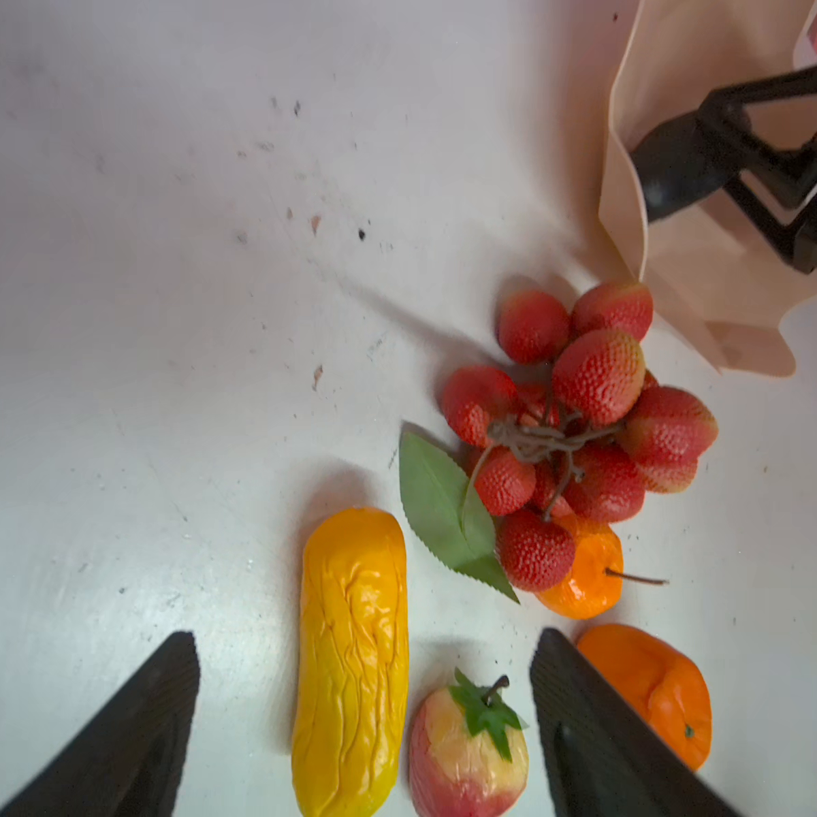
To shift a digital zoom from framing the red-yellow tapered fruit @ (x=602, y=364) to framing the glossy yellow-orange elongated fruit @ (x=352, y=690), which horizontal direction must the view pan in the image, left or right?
left
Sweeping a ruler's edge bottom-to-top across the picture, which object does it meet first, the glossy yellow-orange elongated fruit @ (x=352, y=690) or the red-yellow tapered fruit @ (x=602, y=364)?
the glossy yellow-orange elongated fruit
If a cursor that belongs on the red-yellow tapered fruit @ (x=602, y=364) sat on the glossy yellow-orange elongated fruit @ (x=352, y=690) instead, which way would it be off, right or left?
left
